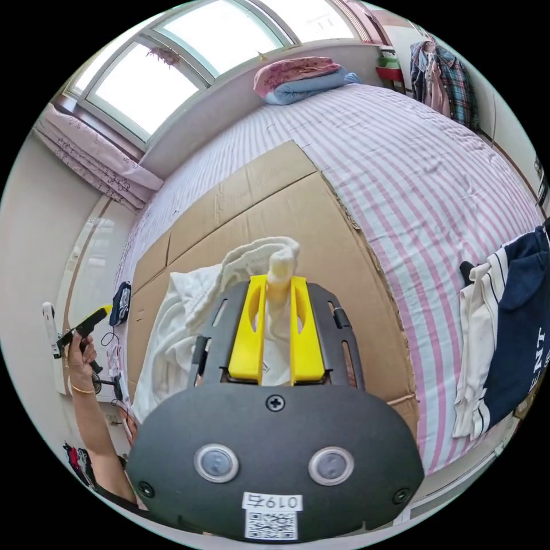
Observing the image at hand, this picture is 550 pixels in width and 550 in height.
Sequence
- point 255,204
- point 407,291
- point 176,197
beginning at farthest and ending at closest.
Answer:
point 176,197, point 255,204, point 407,291

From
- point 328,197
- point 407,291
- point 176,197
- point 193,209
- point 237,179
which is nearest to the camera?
point 407,291

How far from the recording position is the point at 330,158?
0.513 metres

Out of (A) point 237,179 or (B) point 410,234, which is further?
(A) point 237,179

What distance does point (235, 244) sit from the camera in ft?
1.830

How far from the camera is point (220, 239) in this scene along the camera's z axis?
2.006 feet

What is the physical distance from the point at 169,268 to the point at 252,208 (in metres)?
0.565

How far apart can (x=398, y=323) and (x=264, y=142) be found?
1.115 meters

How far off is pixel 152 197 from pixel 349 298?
9.020ft

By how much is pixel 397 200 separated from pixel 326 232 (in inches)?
9.40

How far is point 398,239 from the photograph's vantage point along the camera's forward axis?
1.057ft

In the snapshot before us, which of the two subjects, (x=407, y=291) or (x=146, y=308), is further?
(x=146, y=308)

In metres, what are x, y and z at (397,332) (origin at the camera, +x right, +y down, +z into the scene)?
(0.239, 0.101, 0.251)

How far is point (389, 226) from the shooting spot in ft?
1.123

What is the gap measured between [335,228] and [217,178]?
89.6 cm

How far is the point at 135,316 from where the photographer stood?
870 millimetres

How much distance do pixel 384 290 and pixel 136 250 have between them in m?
2.019

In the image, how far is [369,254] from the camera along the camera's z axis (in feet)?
1.063

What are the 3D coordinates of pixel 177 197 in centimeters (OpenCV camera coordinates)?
(-85.3, -72.3, 117.5)

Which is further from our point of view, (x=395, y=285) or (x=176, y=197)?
(x=176, y=197)

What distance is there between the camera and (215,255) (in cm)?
59.8

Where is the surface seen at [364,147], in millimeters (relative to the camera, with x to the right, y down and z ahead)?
(357, -522, 453)

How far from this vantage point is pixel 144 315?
0.789 m
